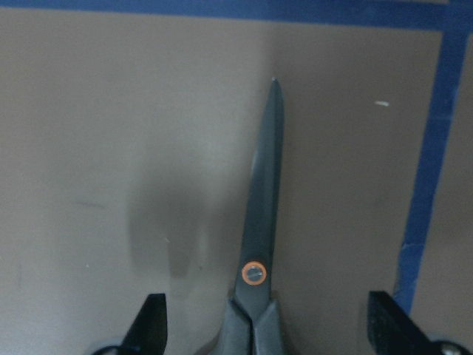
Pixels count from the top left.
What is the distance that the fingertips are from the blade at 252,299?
7 mm
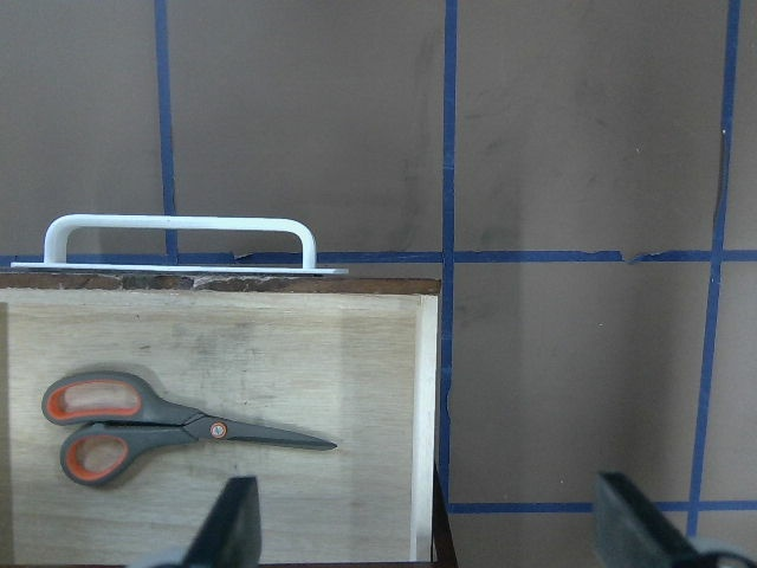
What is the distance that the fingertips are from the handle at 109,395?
289 mm
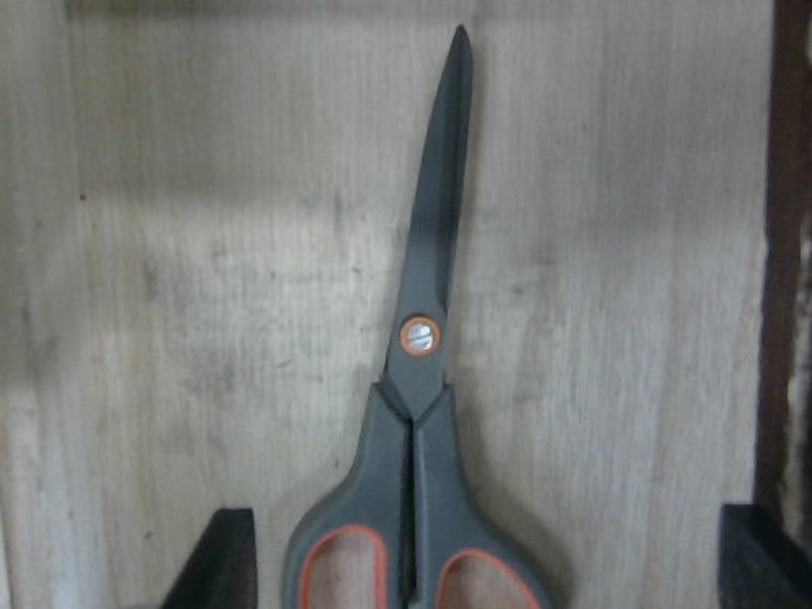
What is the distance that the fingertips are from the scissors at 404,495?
51 mm
